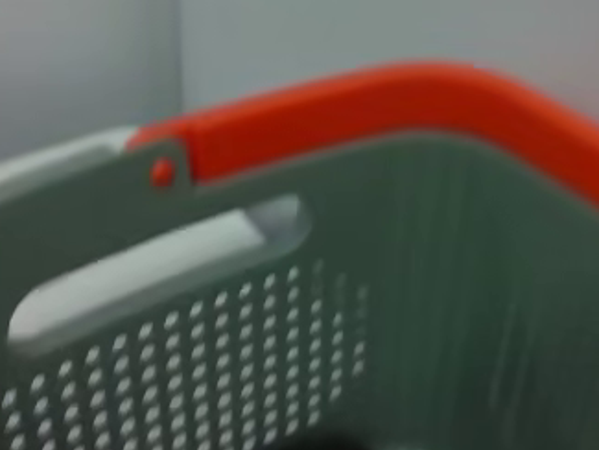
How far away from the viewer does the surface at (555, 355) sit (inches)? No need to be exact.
17 inches
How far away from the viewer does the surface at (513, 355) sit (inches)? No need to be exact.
18 inches
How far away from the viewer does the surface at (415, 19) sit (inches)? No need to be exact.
20 inches
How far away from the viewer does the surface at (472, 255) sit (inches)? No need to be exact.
17 inches
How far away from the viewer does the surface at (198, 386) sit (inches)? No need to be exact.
17 inches
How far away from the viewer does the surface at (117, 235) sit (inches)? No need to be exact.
14 inches
